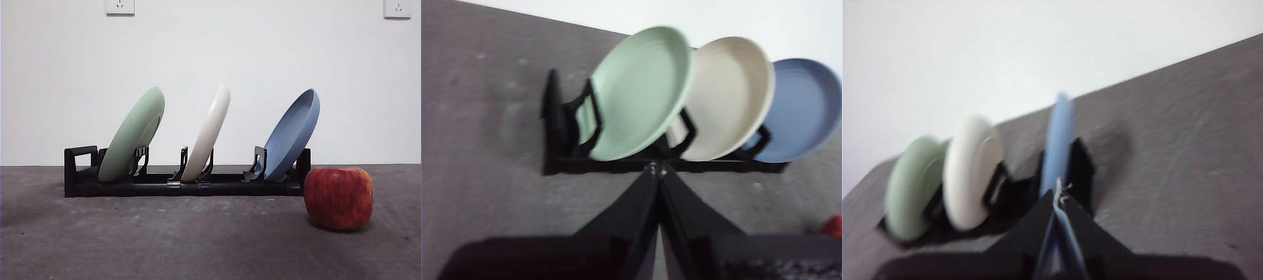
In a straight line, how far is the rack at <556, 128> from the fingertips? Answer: Looks like 259 mm.
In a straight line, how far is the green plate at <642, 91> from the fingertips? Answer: Looks like 319 mm.
